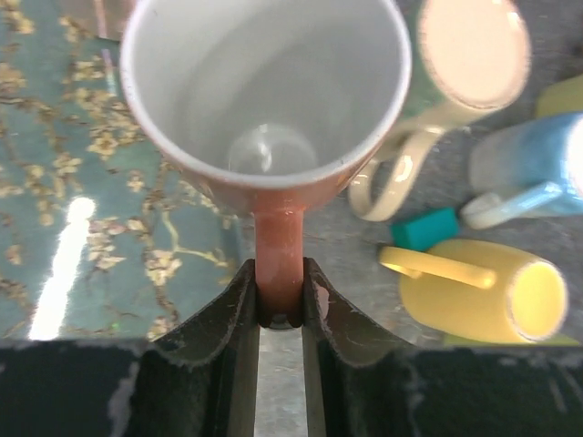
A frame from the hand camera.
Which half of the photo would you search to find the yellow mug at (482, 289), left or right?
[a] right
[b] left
a
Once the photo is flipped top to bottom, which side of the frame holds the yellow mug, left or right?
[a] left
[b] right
b
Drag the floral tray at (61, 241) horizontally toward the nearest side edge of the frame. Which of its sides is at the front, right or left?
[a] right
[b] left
b
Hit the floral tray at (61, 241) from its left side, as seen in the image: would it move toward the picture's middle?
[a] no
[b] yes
b
